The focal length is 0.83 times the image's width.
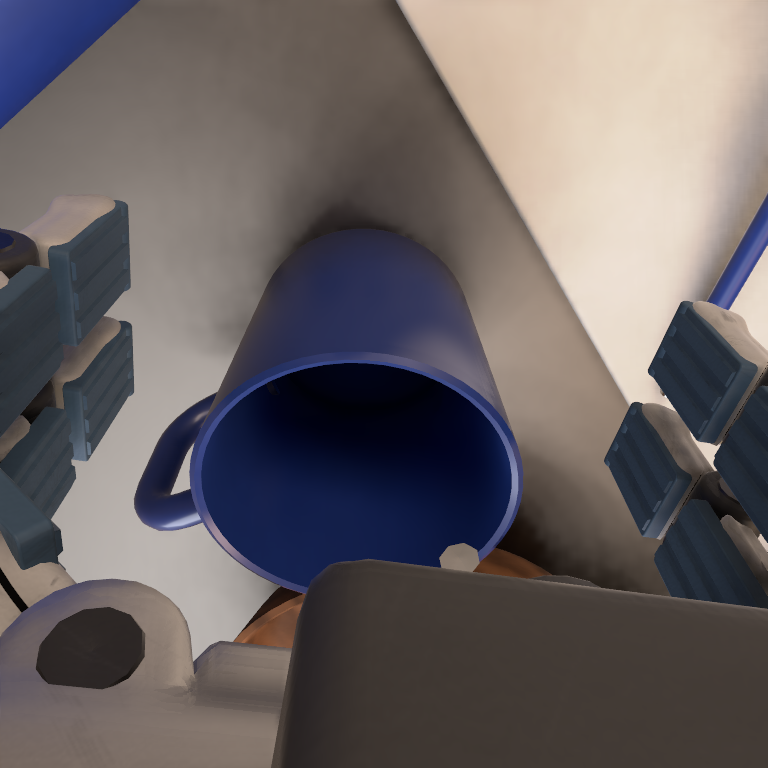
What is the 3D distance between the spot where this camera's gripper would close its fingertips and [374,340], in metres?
0.006

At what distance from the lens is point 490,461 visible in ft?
0.634

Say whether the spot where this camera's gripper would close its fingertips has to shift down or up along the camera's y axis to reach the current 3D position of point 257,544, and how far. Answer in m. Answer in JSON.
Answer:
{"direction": "down", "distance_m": 0.057}

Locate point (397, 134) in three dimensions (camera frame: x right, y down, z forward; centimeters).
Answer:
(0.4, -8.2, 21.1)

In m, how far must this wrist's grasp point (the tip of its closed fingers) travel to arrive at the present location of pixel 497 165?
0.094

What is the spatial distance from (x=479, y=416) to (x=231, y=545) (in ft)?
0.286

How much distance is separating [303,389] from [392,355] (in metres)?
0.118

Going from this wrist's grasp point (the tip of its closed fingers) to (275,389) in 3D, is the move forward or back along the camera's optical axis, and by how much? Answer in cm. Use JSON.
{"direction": "forward", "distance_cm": 8.8}

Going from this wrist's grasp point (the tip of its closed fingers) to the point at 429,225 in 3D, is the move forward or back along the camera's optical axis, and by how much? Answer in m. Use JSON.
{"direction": "forward", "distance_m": 0.078}

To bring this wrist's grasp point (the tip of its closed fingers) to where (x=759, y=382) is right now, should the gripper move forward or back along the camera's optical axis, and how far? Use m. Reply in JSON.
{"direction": "back", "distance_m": 0.027}

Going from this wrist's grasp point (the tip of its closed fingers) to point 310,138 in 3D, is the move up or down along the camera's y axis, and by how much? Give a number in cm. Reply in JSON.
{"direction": "up", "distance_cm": 7.2}

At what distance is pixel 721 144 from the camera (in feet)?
0.680

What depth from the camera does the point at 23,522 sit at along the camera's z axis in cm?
6.1

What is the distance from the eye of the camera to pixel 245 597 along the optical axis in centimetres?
34.0

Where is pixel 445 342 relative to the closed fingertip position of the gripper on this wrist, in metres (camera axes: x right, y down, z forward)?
(0.013, -0.002, 0.015)

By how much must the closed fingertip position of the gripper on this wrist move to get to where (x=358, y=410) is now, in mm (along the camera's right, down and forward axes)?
(-13, 20, 116)

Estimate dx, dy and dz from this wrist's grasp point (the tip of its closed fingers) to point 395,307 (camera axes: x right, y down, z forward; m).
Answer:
(0.000, -0.012, 0.021)

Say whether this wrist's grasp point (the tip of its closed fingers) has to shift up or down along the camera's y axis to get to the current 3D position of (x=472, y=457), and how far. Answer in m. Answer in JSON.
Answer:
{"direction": "down", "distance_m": 0.033}

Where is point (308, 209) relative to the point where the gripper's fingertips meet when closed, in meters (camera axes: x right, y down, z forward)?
(-0.029, -0.052, 0.075)
